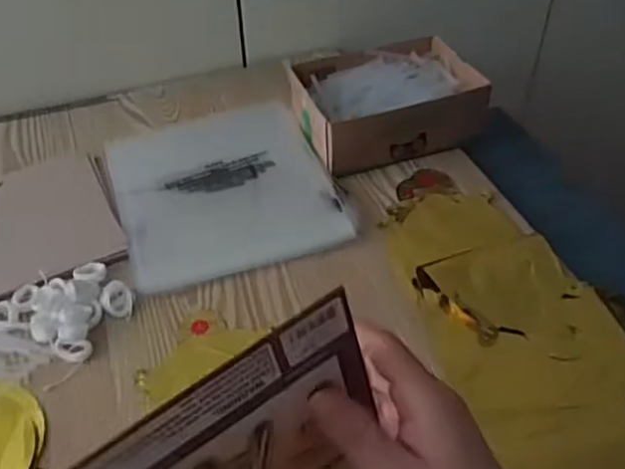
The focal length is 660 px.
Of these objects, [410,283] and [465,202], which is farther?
[465,202]

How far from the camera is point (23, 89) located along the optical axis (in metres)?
0.768

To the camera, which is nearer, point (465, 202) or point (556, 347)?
point (556, 347)

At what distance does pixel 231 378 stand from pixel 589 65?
143.1 cm

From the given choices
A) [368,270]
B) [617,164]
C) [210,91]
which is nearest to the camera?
[368,270]

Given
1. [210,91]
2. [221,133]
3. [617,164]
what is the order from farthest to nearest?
[617,164]
[210,91]
[221,133]

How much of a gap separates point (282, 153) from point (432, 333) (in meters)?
0.256

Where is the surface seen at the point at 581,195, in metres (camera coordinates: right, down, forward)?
(0.634, -0.097, 1.606)

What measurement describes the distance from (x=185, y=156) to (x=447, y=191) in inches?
10.96

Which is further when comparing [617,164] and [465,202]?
[617,164]

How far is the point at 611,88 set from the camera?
1467 mm

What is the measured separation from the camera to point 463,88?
27.96 inches

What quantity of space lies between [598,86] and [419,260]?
1.085 metres

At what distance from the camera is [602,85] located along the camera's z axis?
147.5cm

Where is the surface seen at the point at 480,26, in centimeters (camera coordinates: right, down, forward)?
(24.8, -31.3, 98.1)

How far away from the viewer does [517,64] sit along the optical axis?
1.013 metres

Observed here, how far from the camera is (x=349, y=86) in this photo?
72.9 cm

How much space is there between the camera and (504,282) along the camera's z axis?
1.921ft

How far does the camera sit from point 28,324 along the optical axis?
1.822 ft

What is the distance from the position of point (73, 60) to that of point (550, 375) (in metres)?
0.611

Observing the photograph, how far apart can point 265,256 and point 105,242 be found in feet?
0.510

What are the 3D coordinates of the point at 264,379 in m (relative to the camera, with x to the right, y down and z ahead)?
(-0.021, 0.062, 0.286)

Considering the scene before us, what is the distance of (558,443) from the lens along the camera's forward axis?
0.496m
